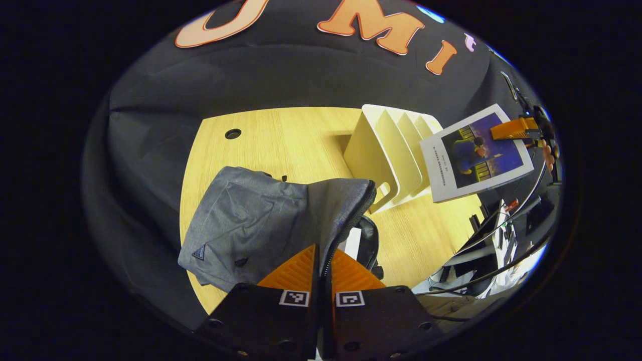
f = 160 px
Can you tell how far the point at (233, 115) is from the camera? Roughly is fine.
The distance from the camera to the point at (233, 115) is 20 inches.
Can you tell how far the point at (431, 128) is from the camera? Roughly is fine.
The distance from the camera to the point at (431, 128) is 16 inches.
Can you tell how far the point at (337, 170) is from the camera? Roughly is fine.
The distance from the camera to the point at (337, 170) is 18 inches.
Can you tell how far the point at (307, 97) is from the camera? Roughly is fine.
The distance from the camera to the point at (307, 97) is 22 inches.
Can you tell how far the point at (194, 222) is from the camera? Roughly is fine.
The distance from the camera to the point at (194, 222) is 10 inches.
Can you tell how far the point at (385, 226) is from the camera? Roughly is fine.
The distance from the camera to the point at (385, 226) is 15 inches.
